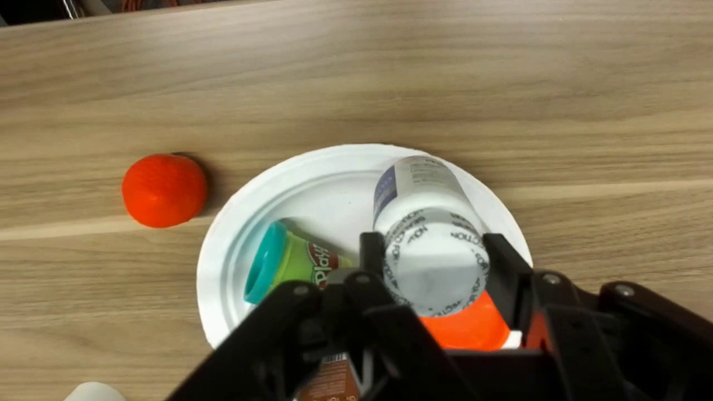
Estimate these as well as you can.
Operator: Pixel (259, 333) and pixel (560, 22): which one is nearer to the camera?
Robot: Pixel (259, 333) is the nearer one.
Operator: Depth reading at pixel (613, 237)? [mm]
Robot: About 264 mm from the camera.
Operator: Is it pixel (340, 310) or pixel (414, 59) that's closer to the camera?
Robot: Pixel (340, 310) is closer to the camera.
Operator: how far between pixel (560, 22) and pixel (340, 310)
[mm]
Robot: Roughly 197 mm in a straight line.
